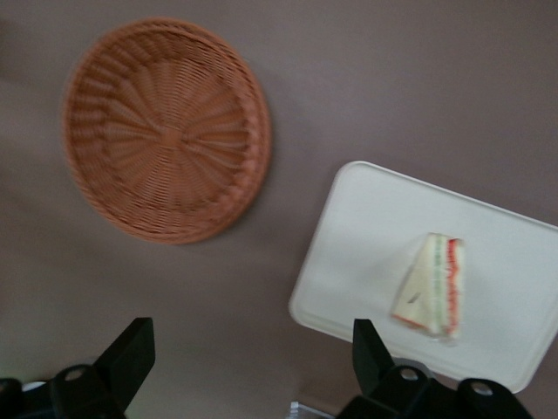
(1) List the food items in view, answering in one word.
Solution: Sandwich
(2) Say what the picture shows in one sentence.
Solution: A round woven basket and a white tray holding a wrapped sandwich sit on a plain brownish-grey surface, with black gripper fingers at the bottom edge.
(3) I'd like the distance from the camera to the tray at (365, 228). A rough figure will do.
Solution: 50 cm
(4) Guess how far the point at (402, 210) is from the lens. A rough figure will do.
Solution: 49 cm
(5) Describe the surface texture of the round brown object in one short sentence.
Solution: It has a woven, wicker-like texture.
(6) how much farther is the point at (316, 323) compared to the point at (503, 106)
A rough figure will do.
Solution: 8 cm
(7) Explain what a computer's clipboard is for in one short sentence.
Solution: It temporarily holds copied or cut data so it can be pasted elsewhere.
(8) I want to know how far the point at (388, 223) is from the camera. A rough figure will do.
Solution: 49 cm
